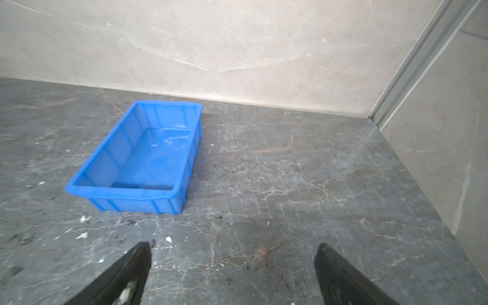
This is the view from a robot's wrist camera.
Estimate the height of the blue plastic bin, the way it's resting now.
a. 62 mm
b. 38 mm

a

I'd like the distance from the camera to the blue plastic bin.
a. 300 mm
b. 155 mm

a

